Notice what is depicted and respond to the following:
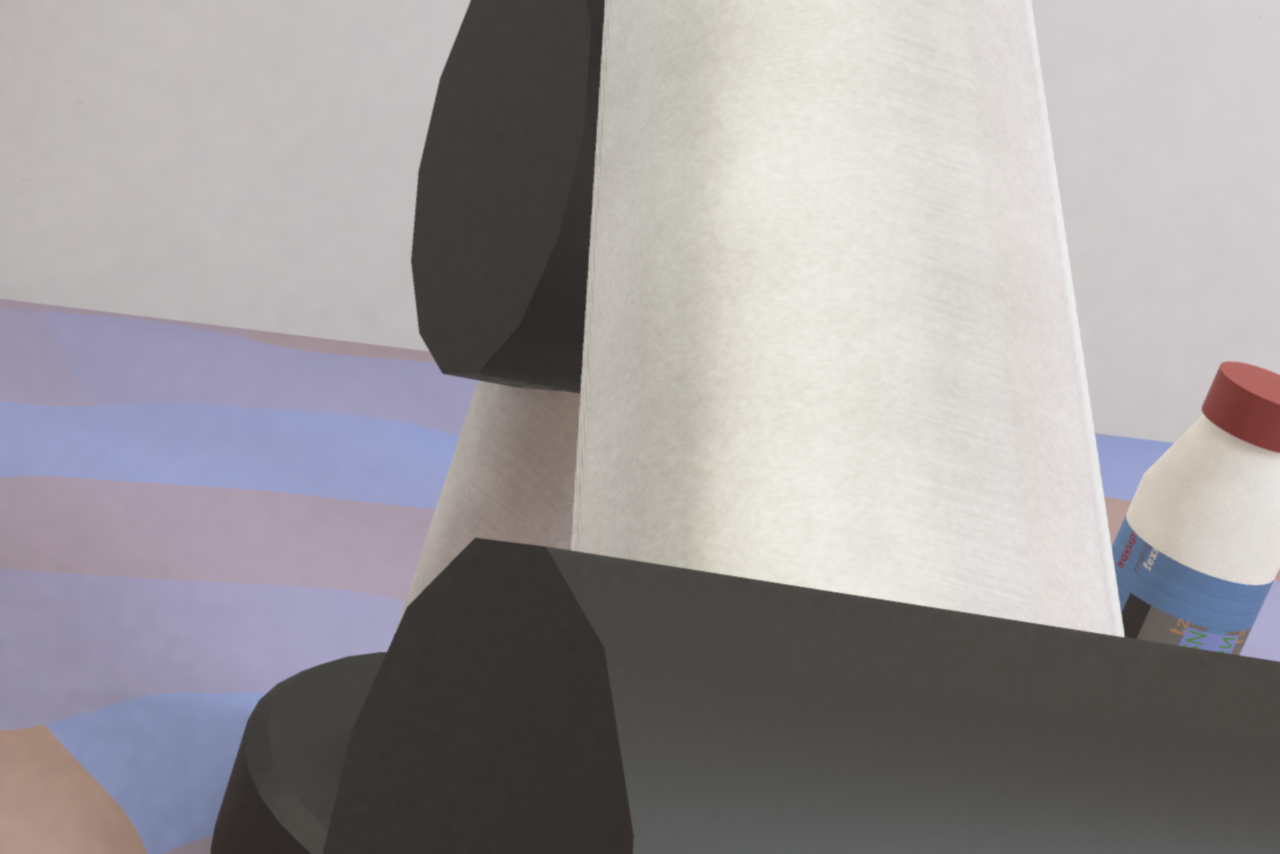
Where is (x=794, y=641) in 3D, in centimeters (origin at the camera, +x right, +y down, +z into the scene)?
(1.5, 2.0, 24.8)

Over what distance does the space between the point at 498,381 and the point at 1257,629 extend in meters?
0.468

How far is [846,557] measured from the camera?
276mm

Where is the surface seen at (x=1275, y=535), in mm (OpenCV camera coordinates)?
(172, 29, 703)

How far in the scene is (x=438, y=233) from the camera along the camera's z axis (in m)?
0.512

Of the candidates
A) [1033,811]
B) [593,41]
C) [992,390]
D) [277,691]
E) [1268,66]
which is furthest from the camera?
[1268,66]

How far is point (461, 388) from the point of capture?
2.797 feet

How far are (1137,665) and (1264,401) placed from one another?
0.439 meters

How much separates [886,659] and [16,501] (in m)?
0.466

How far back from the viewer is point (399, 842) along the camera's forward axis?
0.272m

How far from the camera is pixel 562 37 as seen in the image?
46.7cm

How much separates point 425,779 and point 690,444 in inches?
2.08

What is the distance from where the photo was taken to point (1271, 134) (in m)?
0.996

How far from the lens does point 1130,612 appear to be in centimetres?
71.4

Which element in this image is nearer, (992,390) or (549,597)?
(549,597)

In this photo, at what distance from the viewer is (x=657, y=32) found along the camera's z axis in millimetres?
363

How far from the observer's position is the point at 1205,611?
0.707 metres

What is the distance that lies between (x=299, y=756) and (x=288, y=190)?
321 mm

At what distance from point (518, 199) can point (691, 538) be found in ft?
0.648

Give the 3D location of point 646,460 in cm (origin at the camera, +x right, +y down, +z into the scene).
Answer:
(0.1, 0.4, 30.0)

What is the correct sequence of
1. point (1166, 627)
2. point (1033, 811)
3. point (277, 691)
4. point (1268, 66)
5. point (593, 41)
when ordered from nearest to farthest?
point (1033, 811)
point (593, 41)
point (277, 691)
point (1166, 627)
point (1268, 66)

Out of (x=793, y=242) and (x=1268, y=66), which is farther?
(x=1268, y=66)

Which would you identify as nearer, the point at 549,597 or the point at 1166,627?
the point at 549,597
